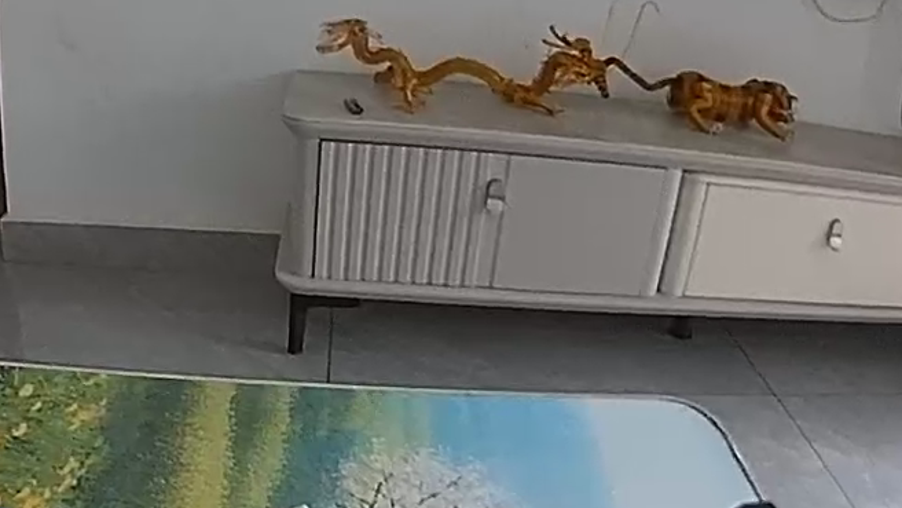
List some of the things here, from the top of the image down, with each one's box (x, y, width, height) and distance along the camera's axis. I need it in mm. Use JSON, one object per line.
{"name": "golden dragon figurine", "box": [316, 18, 293, 96], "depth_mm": 1395}
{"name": "golden dragon figurine", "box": [604, 55, 194, 85], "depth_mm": 1394}

